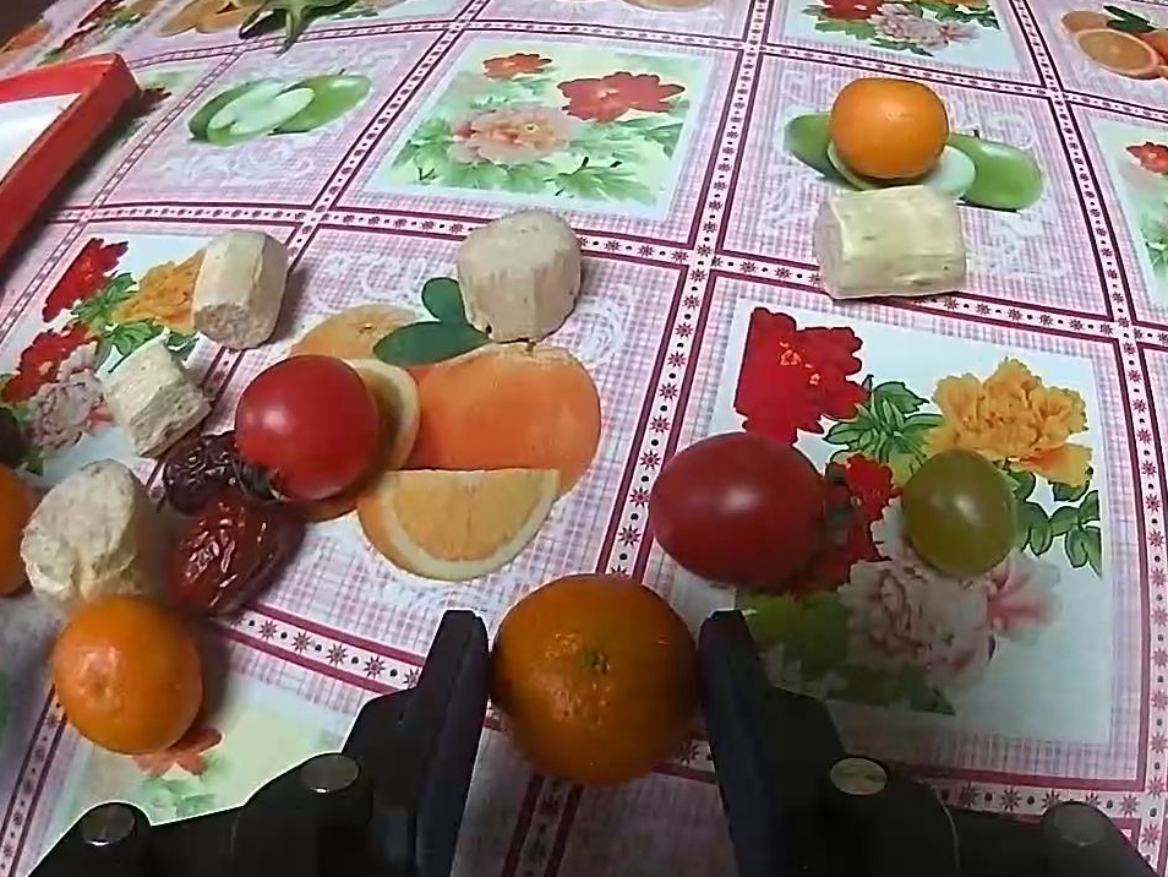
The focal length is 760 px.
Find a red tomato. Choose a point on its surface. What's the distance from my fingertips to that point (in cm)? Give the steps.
Where the fingertips would meet: pixel (589, 646), depth ≈ 12.9 cm
Red tomato: pixel (738, 511), depth ≈ 13.1 cm
Ahead = object depth - fingertip depth = 13.1 - 12.9 = 0.2 cm
Right of the fingertips ≈ 2.6 cm
Down from the fingertips ≈ -2.4 cm
Straight-line distance = √(ahead² + right² + down²) = √(0.2² + 2.6² + (-2.4)²) = 3.5 cm
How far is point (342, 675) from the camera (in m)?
0.15
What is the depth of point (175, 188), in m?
0.24
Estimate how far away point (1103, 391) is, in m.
0.16
